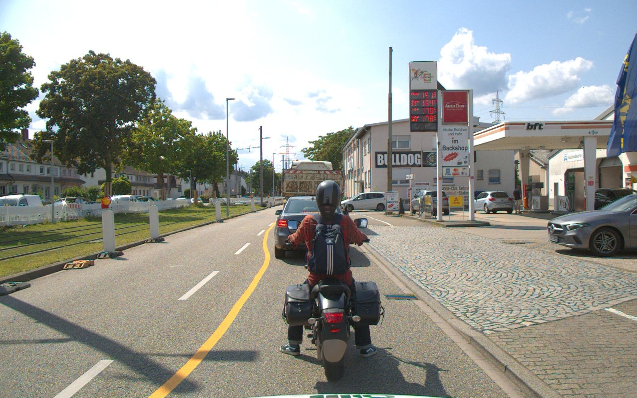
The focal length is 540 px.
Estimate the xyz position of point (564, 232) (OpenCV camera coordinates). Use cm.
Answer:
(565, 83, 1257)

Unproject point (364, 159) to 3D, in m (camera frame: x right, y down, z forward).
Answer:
(4.25, -3.60, 55.33)

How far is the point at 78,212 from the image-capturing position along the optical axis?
3465 cm

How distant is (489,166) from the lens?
197 feet

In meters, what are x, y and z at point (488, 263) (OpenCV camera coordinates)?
(3.38, 1.34, 11.01)

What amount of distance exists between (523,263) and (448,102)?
52.1 ft

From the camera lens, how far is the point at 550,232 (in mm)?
13132

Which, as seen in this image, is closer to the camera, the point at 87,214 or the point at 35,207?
the point at 35,207

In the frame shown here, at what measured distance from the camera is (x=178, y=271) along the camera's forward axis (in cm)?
1123

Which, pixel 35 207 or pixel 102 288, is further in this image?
pixel 35 207

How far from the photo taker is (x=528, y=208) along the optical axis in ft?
123

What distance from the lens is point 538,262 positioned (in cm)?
1104

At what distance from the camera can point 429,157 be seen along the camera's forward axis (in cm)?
4983

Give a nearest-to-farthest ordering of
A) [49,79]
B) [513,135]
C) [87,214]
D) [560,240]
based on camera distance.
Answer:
[560,240] → [513,135] → [87,214] → [49,79]

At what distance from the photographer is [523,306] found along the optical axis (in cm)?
716

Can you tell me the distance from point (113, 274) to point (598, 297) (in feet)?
29.2

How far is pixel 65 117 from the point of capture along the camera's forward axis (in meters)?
43.3

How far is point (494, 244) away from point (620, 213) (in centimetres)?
354

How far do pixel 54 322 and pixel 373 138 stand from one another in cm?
4422

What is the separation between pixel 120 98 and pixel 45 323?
34.7m

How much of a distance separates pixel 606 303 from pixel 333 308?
4528 millimetres

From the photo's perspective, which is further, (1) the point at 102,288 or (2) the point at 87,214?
(2) the point at 87,214

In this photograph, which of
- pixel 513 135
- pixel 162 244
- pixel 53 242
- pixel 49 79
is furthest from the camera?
pixel 49 79
